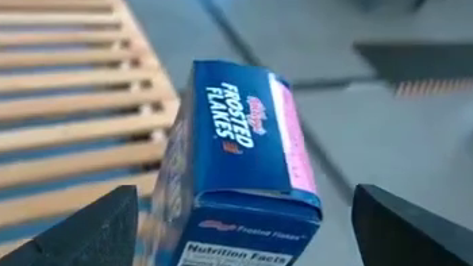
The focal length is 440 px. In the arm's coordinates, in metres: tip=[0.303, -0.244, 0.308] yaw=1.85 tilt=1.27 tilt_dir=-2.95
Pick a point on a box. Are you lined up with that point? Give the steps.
Box: at (234, 197)
Spot straight below the gripper: below the picture
Error right in the picture ≈ 0.000 m
Error up in the picture ≈ 0.018 m
Picture right, in the arm's axes = (cos(yaw), sin(yaw)) = (cos(1.85), sin(1.85)) = (-0.276, 0.961)
Picture up, in the arm's axes = (-sin(yaw), cos(yaw)) = (-0.961, -0.276)
Move = error right × picture right + error up × picture up = 0.000 × (-0.276, 0.961) + 0.018 × (-0.961, -0.276) = (-0.017, -0.005) m
New position = tip + move = (0.303, -0.244) + (-0.017, -0.005) = (0.286, -0.249) m
Distance to move = √((-0.017)² + (-0.005)²) = 0.018 m
Lined up (within 0.02 m)? 0.018 < 0.02, so yes
